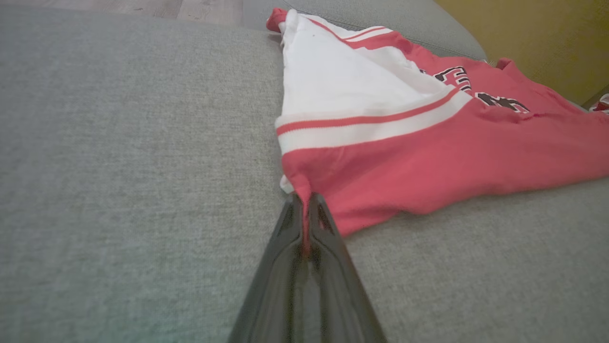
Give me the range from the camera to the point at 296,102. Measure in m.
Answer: About 0.124 m
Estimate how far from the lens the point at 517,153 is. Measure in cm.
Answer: About 14.7 cm
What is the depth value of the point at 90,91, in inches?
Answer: About 4.4 in
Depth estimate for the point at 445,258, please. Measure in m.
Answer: About 0.102 m
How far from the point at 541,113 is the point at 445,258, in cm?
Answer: About 19.5 cm
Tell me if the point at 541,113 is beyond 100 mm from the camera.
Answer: Yes
